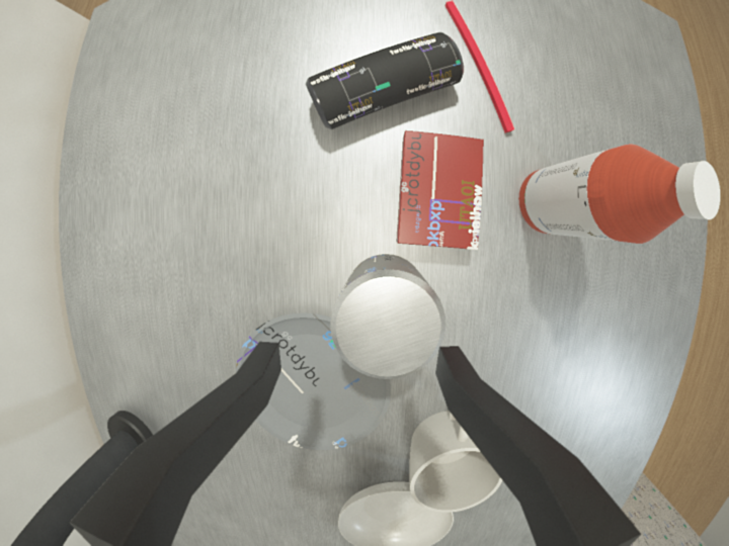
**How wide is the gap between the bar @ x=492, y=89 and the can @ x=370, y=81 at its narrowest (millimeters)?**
31 millimetres.

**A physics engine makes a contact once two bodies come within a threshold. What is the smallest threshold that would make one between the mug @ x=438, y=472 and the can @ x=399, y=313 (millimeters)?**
79 millimetres.

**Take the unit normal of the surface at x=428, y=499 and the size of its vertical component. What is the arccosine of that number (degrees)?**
87°.

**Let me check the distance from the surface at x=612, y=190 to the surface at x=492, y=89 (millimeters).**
174 millimetres.

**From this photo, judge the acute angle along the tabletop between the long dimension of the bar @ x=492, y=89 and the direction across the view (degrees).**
71°.

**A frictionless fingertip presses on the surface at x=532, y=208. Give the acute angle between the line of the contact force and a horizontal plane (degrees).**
0°.

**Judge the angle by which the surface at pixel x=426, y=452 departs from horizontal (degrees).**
88°.

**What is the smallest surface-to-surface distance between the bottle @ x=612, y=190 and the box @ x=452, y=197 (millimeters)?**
48 millimetres.

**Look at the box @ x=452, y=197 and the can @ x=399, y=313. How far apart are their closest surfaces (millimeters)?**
12 millimetres.

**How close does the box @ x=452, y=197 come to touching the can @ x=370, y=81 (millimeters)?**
27 millimetres.

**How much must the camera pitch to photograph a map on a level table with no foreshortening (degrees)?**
9°.

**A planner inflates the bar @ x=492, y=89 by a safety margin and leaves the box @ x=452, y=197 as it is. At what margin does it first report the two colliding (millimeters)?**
36 millimetres.

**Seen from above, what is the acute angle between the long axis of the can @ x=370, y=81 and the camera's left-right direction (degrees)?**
23°.

